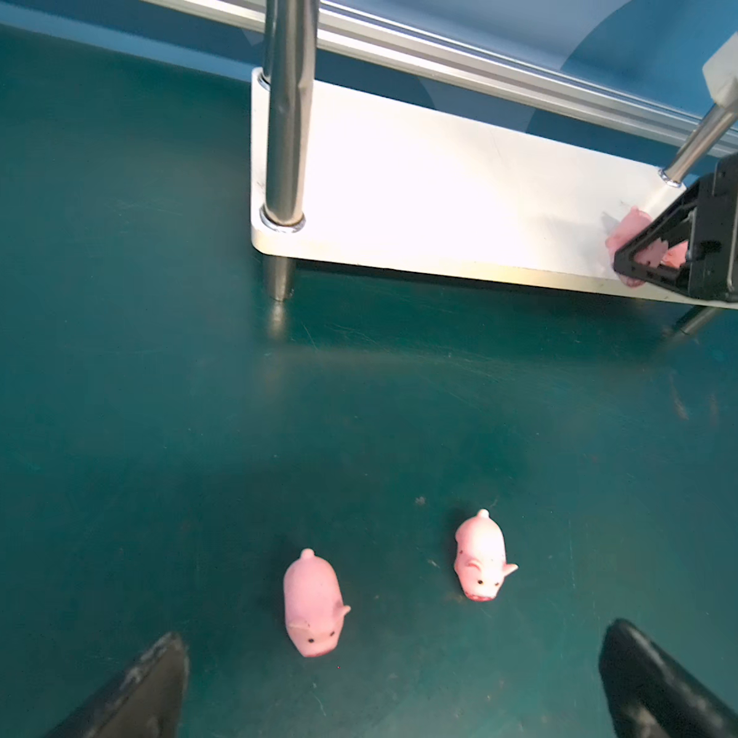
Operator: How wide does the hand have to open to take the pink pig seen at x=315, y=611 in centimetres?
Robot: 2.9 centimeters
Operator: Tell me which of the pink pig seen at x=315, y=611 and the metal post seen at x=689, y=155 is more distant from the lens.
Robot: The metal post
